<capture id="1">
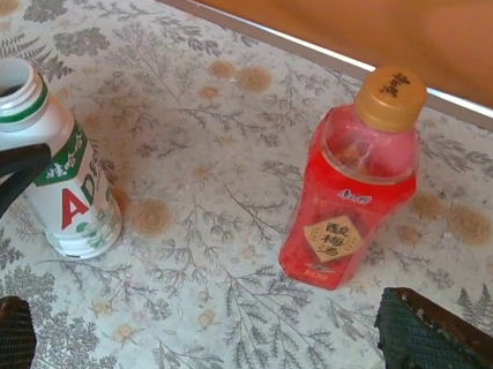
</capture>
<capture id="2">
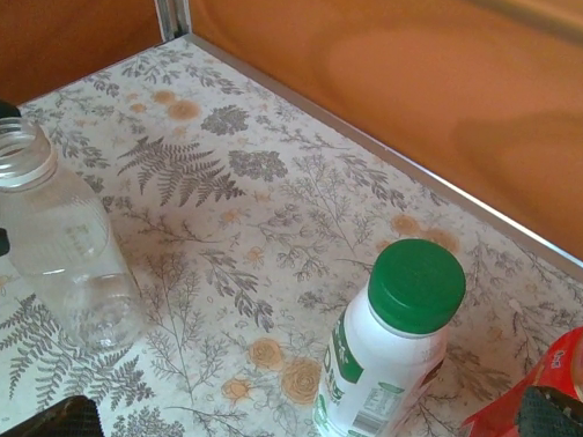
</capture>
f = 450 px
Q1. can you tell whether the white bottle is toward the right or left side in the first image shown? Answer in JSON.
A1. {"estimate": "left"}

